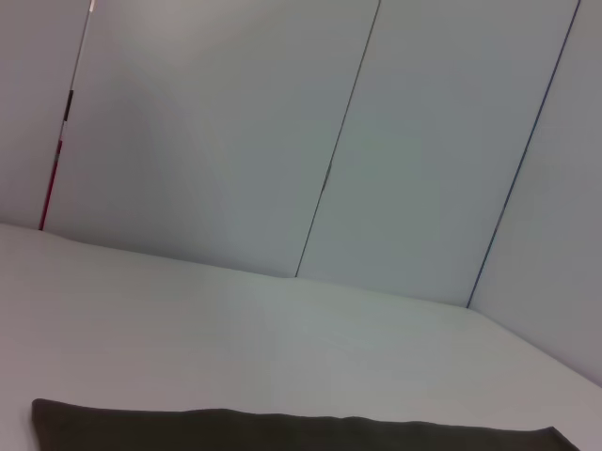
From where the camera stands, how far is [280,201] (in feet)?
2.947

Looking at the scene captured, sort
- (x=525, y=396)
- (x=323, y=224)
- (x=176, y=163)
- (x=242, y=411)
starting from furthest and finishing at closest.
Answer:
1. (x=323, y=224)
2. (x=176, y=163)
3. (x=525, y=396)
4. (x=242, y=411)

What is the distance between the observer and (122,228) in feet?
2.658

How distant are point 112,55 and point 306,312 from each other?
1.392ft

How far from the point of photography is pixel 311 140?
89.2 centimetres

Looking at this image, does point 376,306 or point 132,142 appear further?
point 376,306

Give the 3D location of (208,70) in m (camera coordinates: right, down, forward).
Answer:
(-0.120, -0.222, 0.802)

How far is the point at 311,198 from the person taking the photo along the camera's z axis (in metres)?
0.919

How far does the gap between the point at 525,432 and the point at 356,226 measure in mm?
449

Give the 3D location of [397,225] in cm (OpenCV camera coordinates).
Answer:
(18.0, -0.8, 100.3)

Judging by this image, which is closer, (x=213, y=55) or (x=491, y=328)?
(x=213, y=55)

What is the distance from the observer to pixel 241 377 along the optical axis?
21.04 inches

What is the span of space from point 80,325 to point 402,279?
25.03 inches

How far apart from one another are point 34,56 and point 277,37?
324mm

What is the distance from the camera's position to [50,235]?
77.3 centimetres

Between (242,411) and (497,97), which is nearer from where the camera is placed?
(242,411)

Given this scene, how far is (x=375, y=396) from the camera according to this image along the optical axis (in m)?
0.582

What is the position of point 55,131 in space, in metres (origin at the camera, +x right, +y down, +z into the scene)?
(-0.310, -0.128, 0.751)

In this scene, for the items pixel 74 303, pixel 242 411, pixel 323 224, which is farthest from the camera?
pixel 323 224

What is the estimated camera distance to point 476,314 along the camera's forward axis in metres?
1.078

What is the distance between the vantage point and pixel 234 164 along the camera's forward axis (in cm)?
85.2

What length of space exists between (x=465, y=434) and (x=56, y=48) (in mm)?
651

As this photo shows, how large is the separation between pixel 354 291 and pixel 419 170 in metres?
0.239
